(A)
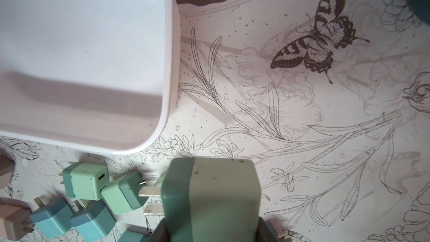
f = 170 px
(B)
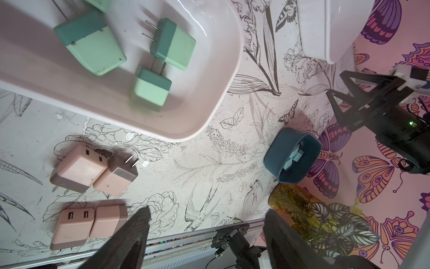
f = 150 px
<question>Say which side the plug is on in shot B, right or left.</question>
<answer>Left</answer>
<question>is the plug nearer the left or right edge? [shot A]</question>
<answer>Left</answer>
